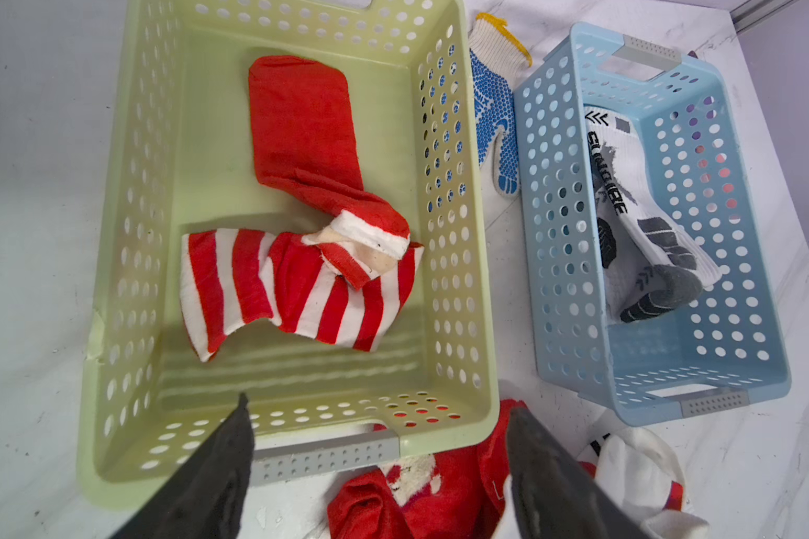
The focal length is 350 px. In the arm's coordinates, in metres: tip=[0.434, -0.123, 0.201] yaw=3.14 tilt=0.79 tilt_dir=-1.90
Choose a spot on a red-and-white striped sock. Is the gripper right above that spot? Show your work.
Red-and-white striped sock: at (252, 275)
Going straight down, the gripper lands at: (309, 366)
Offset right in the image ≈ -0.043 m
Offset up in the image ≈ 0.054 m
Image right, in the arm's axes = (cos(yaw), sin(yaw)) = (cos(3.14), sin(3.14)) = (-1.000, 0.002)
Image up, in the arm's axes = (-sin(yaw), cos(yaw)) = (-0.002, -1.000)
Move = offset right × image right + offset up × image up = -0.043 × (-1.000, 0.002) + 0.054 × (-0.002, -1.000) = (0.043, -0.054) m
Target = tip + move = (0.434, -0.123) + (0.043, -0.054) = (0.477, -0.177) m
Length of the move = √(0.043² + (-0.054)²) = 0.069 m
Lined up (within 0.02 m)? 0.069 ≥ 0.02, so no
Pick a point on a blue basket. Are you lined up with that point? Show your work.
Blue basket: at (712, 345)
Going straight down, the gripper lands at: (309, 366)
Offset right in the image ≈ 0.396 m
Offset up in the image ≈ 0.009 m
Image right, in the arm's axes = (cos(yaw), sin(yaw)) = (cos(3.14), sin(3.14)) = (-1.000, 0.002)
Image up, in the arm's axes = (-sin(yaw), cos(yaw)) = (-0.002, -1.000)
Move = offset right × image right + offset up × image up = 0.396 × (-1.000, 0.002) + 0.009 × (-0.002, -1.000) = (-0.396, -0.008) m
Target = tip + move = (0.434, -0.123) + (-0.396, -0.008) = (0.038, -0.131) m
Length of the move = √((-0.396)² + (-0.008)²) = 0.396 m
Lined up (within 0.02 m)? 0.396 ≥ 0.02, so no
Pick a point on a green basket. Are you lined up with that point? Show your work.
Green basket: at (206, 20)
Going straight down, the gripper lands at: (309, 366)
Offset right in the image ≈ -0.093 m
Offset up in the image ≈ 0.239 m
Image right, in the arm's axes = (cos(yaw), sin(yaw)) = (cos(3.14), sin(3.14)) = (-1.000, 0.002)
Image up, in the arm's axes = (-sin(yaw), cos(yaw)) = (-0.002, -1.000)
Move = offset right × image right + offset up × image up = -0.093 × (-1.000, 0.002) + 0.239 × (-0.002, -1.000) = (0.093, -0.239) m
Target = tip + move = (0.434, -0.123) + (0.093, -0.239) = (0.527, -0.362) m
Length of the move = √(0.093² + (-0.239)²) = 0.256 m
Lined up (within 0.02 m)? 0.256 ≥ 0.02, so no
